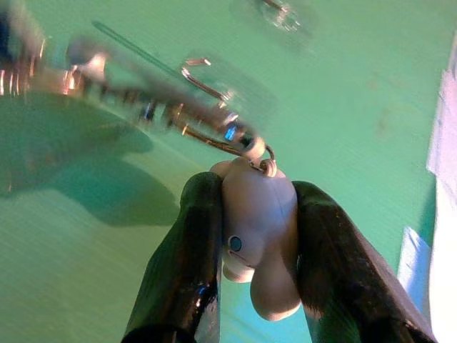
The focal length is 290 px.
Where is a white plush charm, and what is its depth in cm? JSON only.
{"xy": [259, 235], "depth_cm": 8.0}
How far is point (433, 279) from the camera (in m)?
0.155
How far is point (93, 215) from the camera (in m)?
0.115
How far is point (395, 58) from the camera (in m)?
0.234
